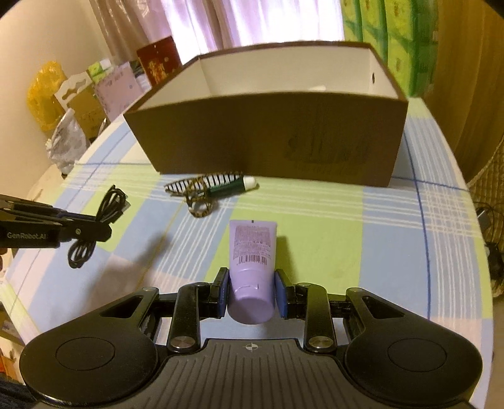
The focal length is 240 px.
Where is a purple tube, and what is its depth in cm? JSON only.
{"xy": [252, 251], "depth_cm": 14.0}
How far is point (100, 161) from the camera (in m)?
0.443
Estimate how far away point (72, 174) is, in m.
0.453
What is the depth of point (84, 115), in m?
0.976
